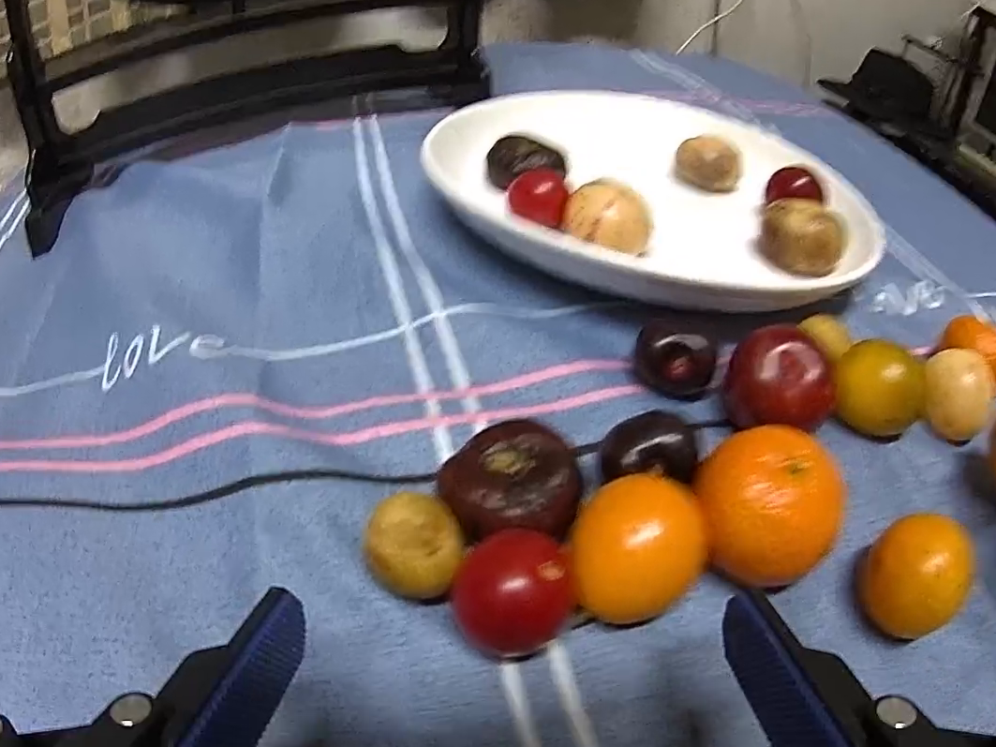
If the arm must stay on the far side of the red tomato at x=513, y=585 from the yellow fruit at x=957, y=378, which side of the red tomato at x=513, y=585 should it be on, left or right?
Left.

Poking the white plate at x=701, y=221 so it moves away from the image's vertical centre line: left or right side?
Left.

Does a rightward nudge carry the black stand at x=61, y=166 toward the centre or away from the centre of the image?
Toward the centre.

